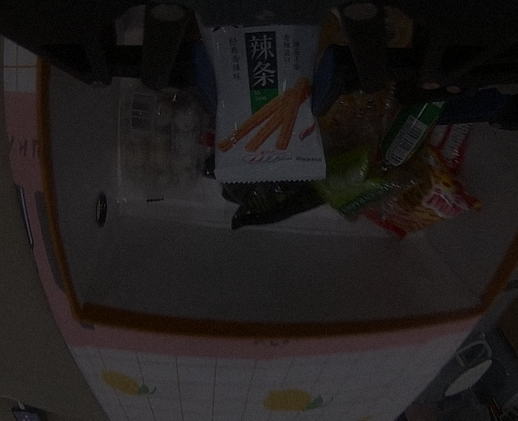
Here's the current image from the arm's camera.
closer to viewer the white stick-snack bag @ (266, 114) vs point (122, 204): the white stick-snack bag @ (266, 114)
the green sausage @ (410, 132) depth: 0.172 metres
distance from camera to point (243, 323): 0.180 metres
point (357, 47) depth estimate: 0.067 metres
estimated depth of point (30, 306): 0.302 metres
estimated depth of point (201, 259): 0.220 metres
